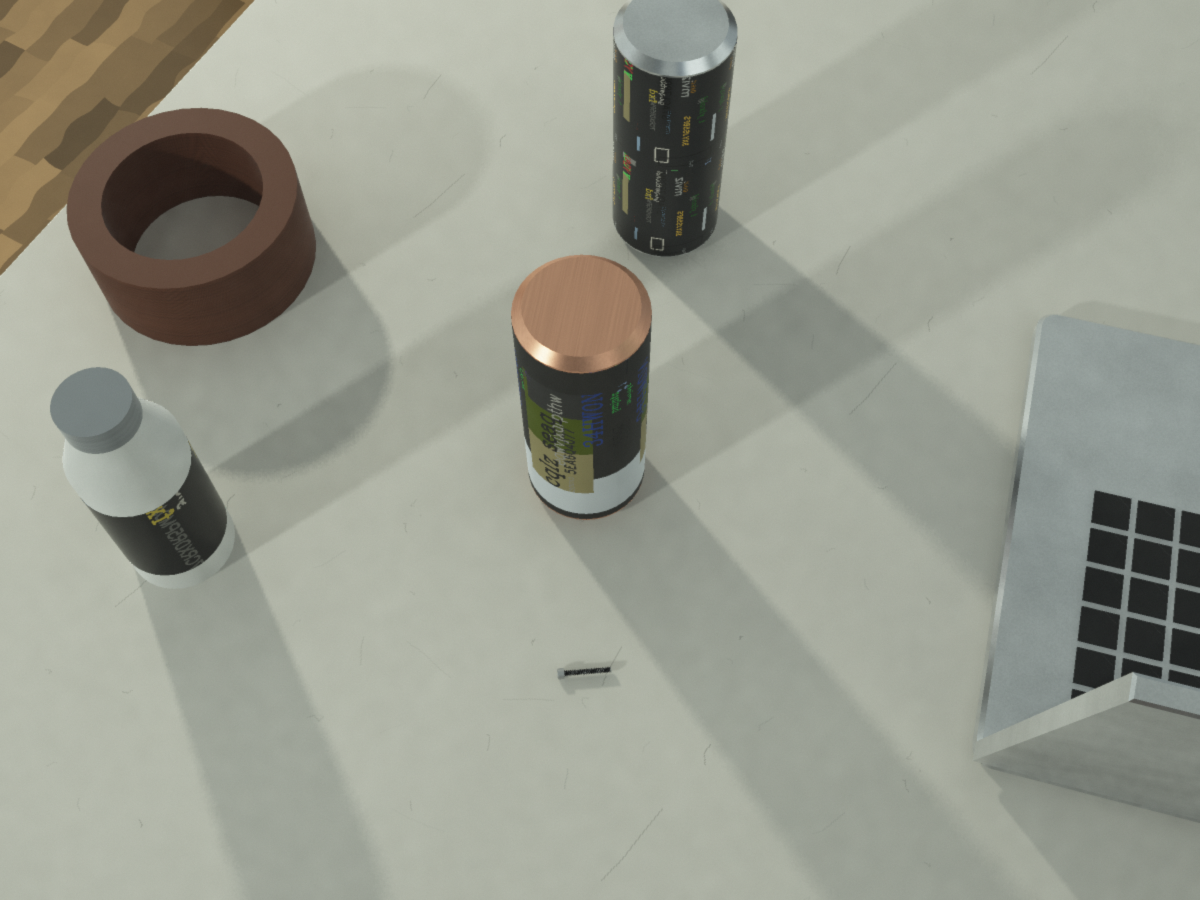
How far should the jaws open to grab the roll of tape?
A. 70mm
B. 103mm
B.
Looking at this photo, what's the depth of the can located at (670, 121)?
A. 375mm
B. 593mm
B.
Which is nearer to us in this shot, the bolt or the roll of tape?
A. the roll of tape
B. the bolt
B.
